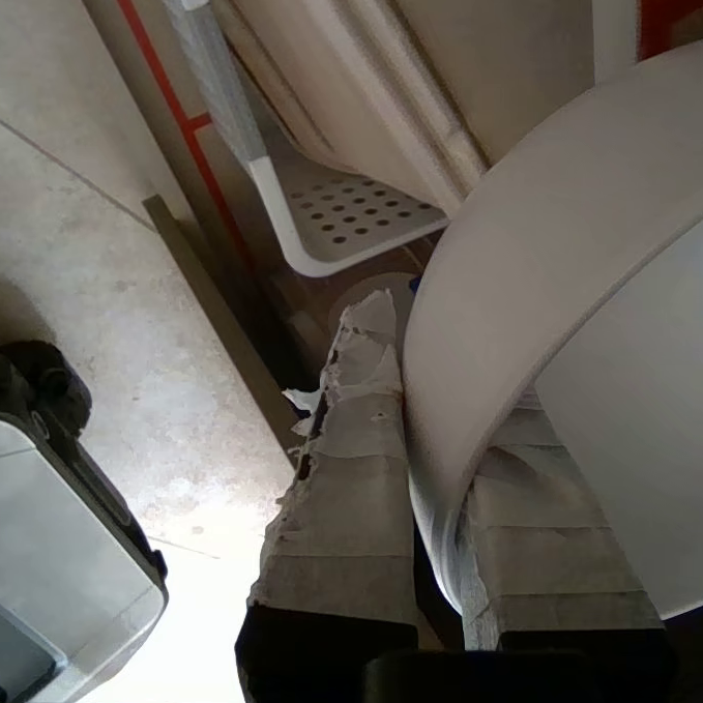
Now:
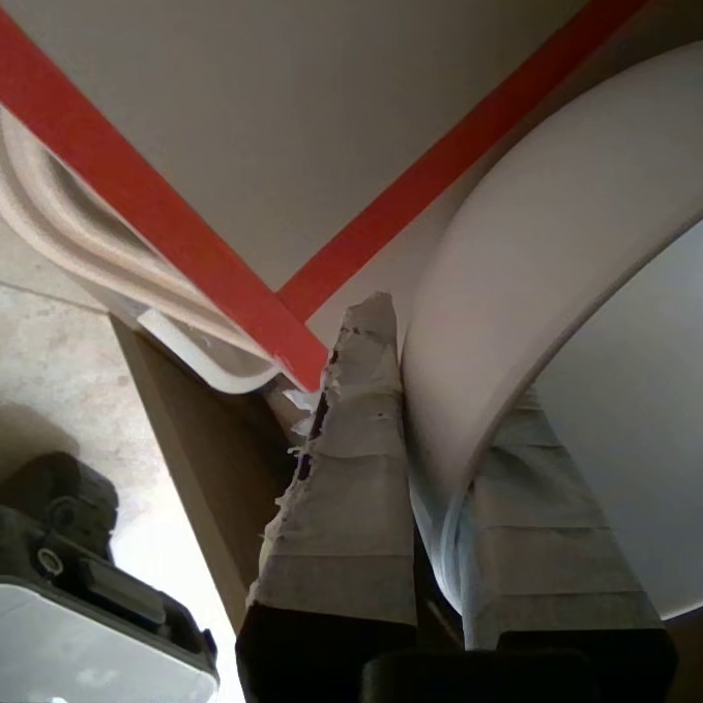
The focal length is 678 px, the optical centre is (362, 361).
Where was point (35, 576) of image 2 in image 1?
[33, 427]
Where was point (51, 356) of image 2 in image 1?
[58, 238]
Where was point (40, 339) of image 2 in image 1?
[54, 217]
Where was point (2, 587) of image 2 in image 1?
[3, 426]
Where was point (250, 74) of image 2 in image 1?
out of view
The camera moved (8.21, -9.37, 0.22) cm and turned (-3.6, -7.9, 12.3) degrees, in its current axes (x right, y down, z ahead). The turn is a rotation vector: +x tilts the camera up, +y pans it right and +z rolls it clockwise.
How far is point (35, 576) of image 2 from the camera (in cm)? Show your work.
Same point in image 1: (33, 427)
Lens distortion: small
Without the rotation = (33, 427) rotated by (3.6, 7.9, -12.3) degrees = (159, 437)
Disparity in y = 437 − 576 = -139 px
Pixels from centre = 437 − 361 = 76 px
Depth = (focal length × move down − pixels from centre × move ahead) / disparity = (678 × (-9.37) − 76 × 0.22) / (-139) = (-6352.86 − 16.72) / (-139) = -6369.58 / (-139) = 45.8 cm
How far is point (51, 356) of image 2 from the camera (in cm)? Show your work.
Same point in image 1: (58, 238)
Lens distortion: small
Without the rotation = (58, 238) rotated by (3.6, 7.9, -12.3) degrees = (139, 257)
Disparity in y = 257 − 356 = -99 px
Pixels from centre = 257 − 361 = -104 px
Depth = (focal length × move down − pixels from centre × move ahead) / disparity = (678 × (-9.37) − (-104) × 0.22) / (-99) = (-6352.86 − (-22.88)) / (-99) = -6329.98 / (-99) = 63.9 cm
